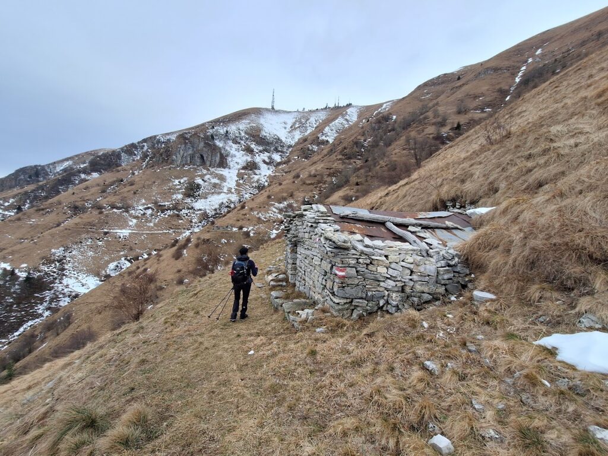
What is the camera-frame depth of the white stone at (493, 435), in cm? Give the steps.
Opposite edges: (480, 431), (503, 439)
Physical size parallel to the image plane ≈ 28.4 cm
Size in pixels = sqrt((503 - 480)^2 + (439 - 431)^2) = 24 px
Focal length ≈ 250 px
Depth = focal length * physical size / size in pixels = 250 * 28.4 / 24 = 295.8 cm
